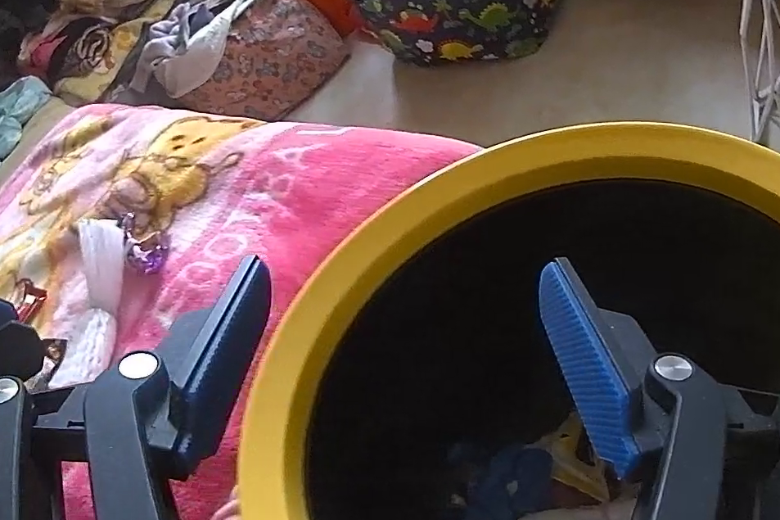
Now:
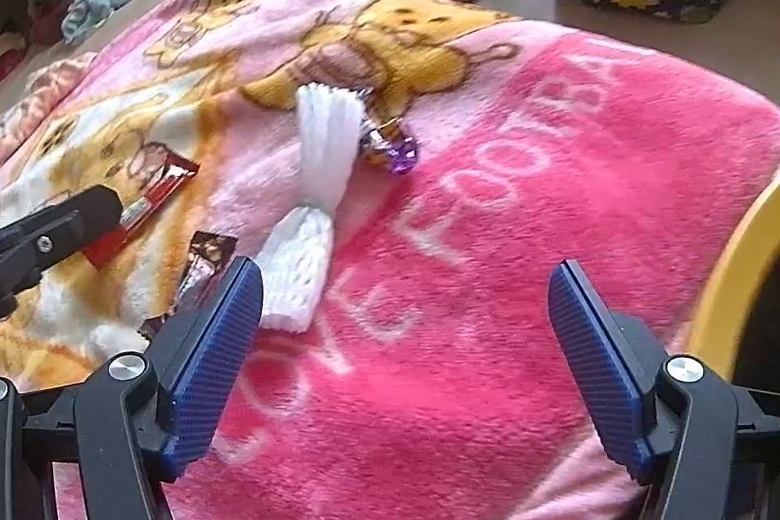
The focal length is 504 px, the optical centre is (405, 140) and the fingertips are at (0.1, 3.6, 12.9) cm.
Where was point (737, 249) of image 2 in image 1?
[302, 297]
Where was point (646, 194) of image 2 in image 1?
[307, 256]
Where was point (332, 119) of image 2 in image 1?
[97, 245]
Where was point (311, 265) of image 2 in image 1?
[94, 348]
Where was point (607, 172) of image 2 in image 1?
[284, 244]
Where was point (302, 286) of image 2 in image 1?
[88, 363]
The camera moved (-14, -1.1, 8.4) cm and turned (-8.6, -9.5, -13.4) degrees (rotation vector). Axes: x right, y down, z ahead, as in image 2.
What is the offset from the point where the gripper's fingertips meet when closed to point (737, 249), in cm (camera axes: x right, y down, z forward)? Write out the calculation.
In image 1: (302, 297)
Lens distortion: too large to triangulate
Depth by eye: about 15.1 cm
Right of the camera: about 12.0 cm
Down from the camera: about 3.9 cm
Offset = (right, down, depth) - fingertips = (12.0, 3.9, 15.1) - (0.1, 3.6, 12.9) = (11.9, 0.3, 2.2) cm
Between the fingers? no
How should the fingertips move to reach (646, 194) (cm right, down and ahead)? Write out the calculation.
In image 1: (307, 256)
Lens distortion: too large to triangulate
Depth by eye: about 23.0 cm
Right of the camera: about 12.0 cm
Down from the camera: about 2.7 cm
Offset = (right, down, depth) - fingertips = (12.0, 2.7, 23.0) - (0.1, 3.6, 12.9) = (11.9, -0.9, 10.1) cm
Between the fingers? no
